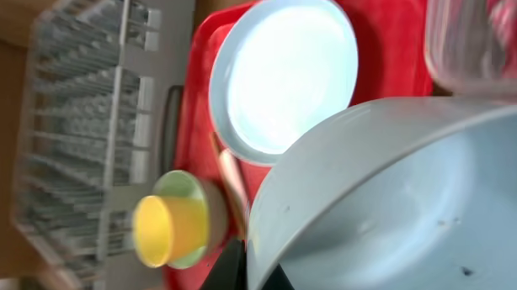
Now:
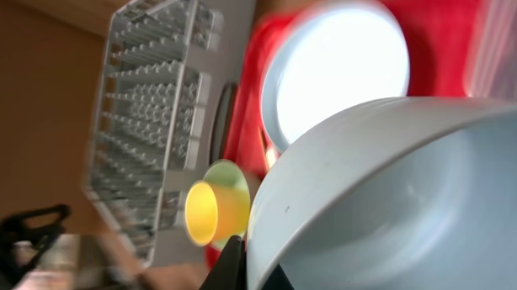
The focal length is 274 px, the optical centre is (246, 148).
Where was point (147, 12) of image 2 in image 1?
[77, 16]
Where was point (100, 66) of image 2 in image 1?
[24, 79]
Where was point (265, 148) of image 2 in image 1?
[219, 153]
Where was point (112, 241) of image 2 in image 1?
[54, 279]
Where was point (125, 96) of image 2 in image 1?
[57, 111]
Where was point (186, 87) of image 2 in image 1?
[126, 94]
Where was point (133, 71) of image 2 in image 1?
[65, 83]
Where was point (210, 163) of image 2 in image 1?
[161, 175]
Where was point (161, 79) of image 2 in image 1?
[97, 88]
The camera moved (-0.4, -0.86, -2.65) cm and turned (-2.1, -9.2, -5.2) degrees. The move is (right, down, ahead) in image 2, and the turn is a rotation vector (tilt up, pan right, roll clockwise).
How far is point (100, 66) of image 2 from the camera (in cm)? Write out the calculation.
In image 1: (24, 79)
Lens distortion: small
With the camera's turn undone = (24, 79) rotated by (2.1, 9.2, 5.2) degrees = (94, 60)
Disparity in x = 94 − 100 = -6 px, too small to triangulate
Depth ≈ 78.5 cm
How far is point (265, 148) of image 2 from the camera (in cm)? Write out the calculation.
In image 1: (219, 153)
Lens distortion: small
With the camera's turn undone = (219, 153) rotated by (2.1, 9.2, 5.2) degrees = (263, 142)
Disparity in y = 142 − 148 = -6 px, too small to triangulate
Depth ≈ 38.8 cm
